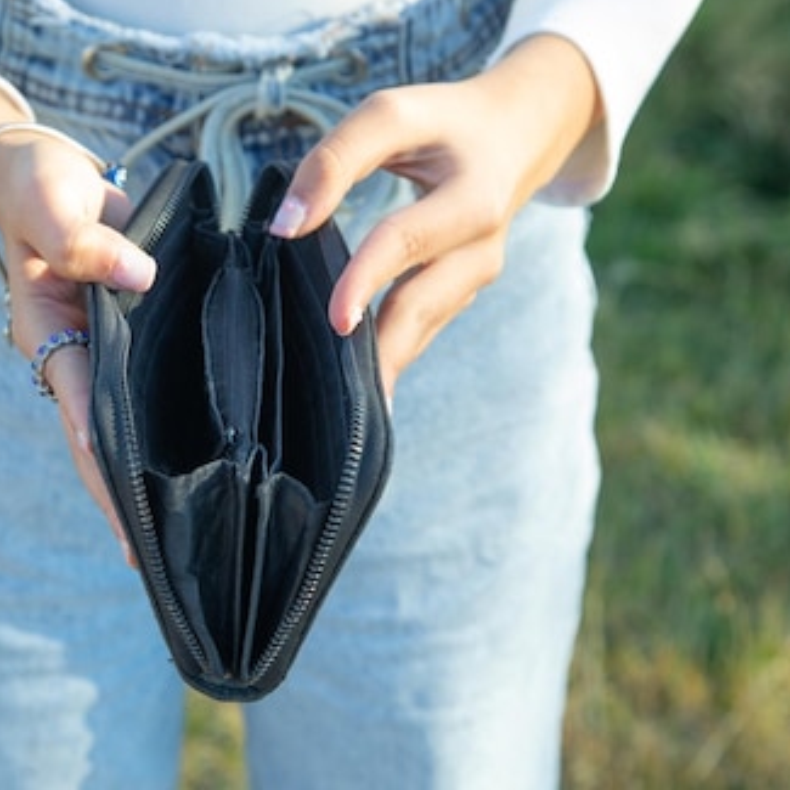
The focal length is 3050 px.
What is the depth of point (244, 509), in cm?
94.8
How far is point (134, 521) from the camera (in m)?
0.927
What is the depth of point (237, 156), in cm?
106.7
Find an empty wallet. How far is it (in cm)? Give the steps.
Pixel: (234, 429)
Opposite edges: (205, 166), (254, 696)
Size in the image = √((254 - 205)² + (696 - 166)²) = 532 px
True size ≈ 16.7 cm
Distance = focal length · true size / size in the image = 3050 · 16.7 / 532 = 95.7 cm
